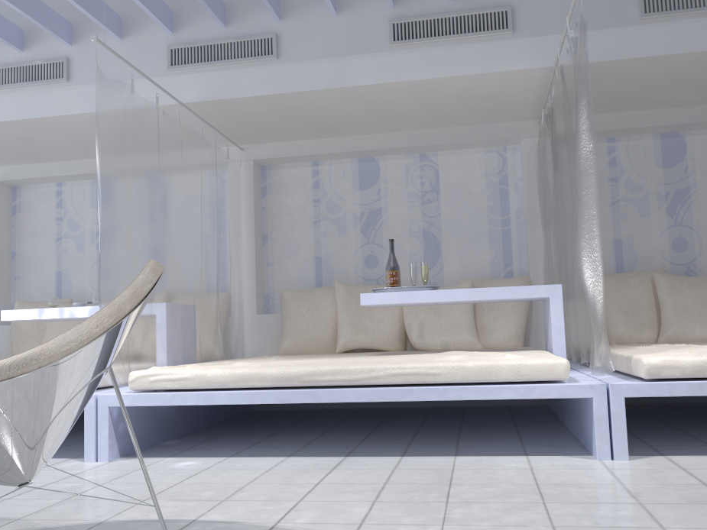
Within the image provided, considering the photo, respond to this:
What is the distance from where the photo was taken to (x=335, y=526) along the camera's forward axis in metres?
1.87

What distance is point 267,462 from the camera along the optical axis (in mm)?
2876

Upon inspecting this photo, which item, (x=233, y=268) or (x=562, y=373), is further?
(x=233, y=268)

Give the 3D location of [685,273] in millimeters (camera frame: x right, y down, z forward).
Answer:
(2325, 56, 4733)

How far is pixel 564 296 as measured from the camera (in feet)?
11.8

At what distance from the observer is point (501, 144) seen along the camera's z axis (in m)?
5.01

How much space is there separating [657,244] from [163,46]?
11.8ft

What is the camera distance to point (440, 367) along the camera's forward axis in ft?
9.26

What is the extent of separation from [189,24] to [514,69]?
79.7 inches

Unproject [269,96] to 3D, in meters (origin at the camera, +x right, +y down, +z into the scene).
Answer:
(-0.52, -1.03, 4.18)

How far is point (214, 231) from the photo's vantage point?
4587 mm

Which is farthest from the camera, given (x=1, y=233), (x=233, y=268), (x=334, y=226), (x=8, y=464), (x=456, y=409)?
(x=1, y=233)

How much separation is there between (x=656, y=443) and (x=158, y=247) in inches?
106

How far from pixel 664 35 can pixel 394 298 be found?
2083mm

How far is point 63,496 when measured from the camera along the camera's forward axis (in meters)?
2.38

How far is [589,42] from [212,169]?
2501 millimetres

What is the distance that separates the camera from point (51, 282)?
5.62 metres

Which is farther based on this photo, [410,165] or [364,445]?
[410,165]

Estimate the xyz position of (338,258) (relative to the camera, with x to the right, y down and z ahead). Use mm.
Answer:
(-117, -49, 5197)

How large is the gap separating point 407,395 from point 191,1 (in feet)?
9.62

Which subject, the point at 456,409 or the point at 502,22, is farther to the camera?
the point at 456,409

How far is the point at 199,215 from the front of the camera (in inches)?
170

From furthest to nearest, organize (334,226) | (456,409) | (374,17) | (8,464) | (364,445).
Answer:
(334,226), (456,409), (374,17), (364,445), (8,464)
